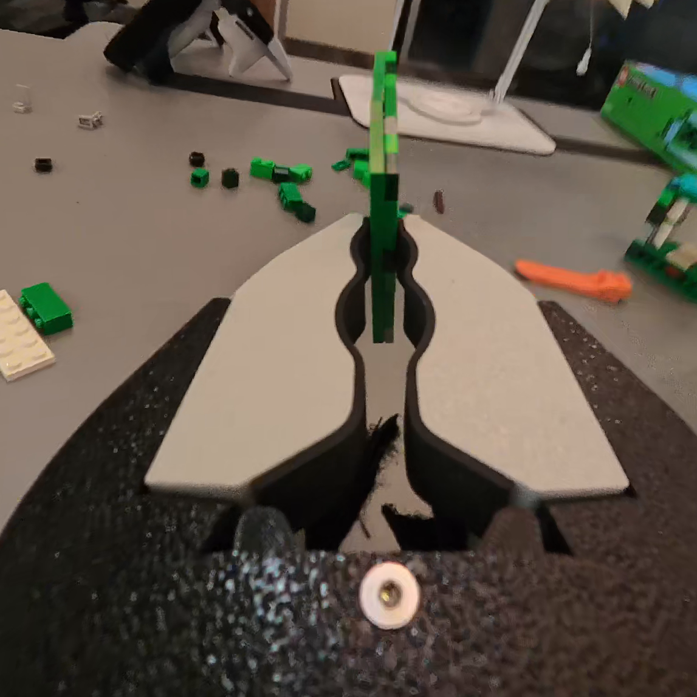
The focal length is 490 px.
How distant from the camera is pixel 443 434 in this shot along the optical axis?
7.3 cm

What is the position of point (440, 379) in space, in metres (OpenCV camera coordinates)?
(0.015, 0.004, 0.080)

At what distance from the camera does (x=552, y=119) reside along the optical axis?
0.578 meters

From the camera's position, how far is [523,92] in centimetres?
288.2

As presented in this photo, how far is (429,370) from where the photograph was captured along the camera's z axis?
0.267 feet

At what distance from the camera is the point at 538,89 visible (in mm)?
2902

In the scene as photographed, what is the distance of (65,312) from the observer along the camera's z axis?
211 millimetres

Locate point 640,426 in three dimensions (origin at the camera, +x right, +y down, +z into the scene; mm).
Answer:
(43, 11, 72)

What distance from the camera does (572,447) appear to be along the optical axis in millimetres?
70

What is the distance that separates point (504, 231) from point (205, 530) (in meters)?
0.324

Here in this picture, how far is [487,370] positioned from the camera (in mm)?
81

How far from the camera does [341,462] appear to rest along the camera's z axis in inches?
2.96

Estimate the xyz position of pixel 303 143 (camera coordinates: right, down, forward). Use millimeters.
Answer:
(-36, -174, 386)

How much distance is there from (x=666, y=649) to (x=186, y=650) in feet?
0.147
